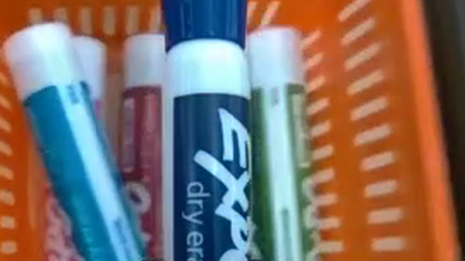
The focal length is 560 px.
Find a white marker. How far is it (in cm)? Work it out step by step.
Position in the image: (206, 200)
Edges: (172, 197), (250, 196)
Span in the image = sqrt((250 - 172)^2 + (197 - 196)^2) = 78 px
Real span: about 1.3 cm
Depth = focal length * real span / span in the image = 560 * 1.3 / 78 = 9.3 cm
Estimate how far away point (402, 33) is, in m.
0.13
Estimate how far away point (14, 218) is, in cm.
15.3
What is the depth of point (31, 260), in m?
0.16
